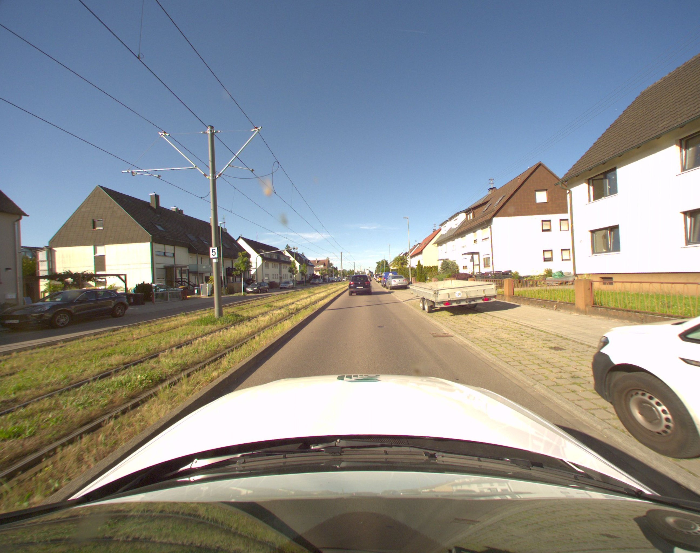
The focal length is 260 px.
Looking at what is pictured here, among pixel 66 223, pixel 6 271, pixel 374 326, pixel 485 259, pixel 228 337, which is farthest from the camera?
pixel 66 223

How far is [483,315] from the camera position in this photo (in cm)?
859

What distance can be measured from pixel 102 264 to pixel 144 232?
586cm

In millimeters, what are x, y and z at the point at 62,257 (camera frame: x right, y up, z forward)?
(-31982, 1892, 28658)

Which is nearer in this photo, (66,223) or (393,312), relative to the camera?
(393,312)

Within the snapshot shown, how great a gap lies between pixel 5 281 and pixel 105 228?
13.7 metres

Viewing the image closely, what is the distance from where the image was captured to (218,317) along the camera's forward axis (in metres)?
9.34

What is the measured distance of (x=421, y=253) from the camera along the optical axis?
55.5m

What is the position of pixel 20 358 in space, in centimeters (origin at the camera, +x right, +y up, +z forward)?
(-709, -175, 555)

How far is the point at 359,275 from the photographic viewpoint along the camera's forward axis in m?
20.4

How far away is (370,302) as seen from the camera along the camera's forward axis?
15.3 metres

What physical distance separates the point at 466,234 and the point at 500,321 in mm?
25076

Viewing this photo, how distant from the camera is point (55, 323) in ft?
36.1

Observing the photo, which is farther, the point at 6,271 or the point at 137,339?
the point at 6,271

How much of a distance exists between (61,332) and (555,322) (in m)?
16.8

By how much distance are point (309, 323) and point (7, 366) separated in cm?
631

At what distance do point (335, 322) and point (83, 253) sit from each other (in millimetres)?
35266

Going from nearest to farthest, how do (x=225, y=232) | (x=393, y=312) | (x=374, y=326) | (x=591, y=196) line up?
(x=374, y=326), (x=393, y=312), (x=591, y=196), (x=225, y=232)

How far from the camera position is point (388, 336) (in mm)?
6581

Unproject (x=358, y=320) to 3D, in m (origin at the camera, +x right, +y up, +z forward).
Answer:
(0.12, -1.55, 9.00)

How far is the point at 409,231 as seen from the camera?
33651mm

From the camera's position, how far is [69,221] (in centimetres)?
2855
